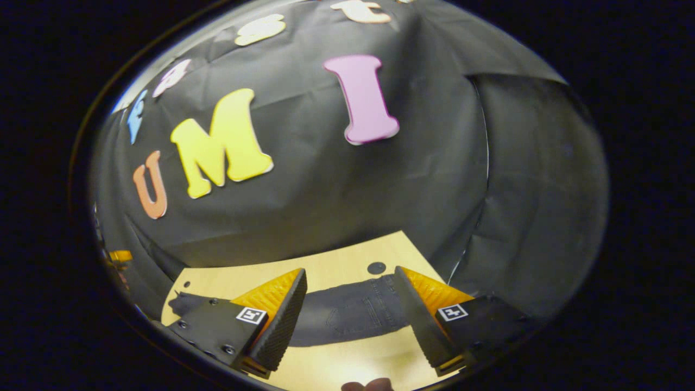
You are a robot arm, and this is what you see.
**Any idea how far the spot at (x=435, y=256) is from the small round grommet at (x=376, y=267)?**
0.37 m.

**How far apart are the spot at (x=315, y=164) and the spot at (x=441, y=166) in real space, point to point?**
0.42 m.

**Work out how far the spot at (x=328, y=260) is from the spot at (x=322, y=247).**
0.07 m.

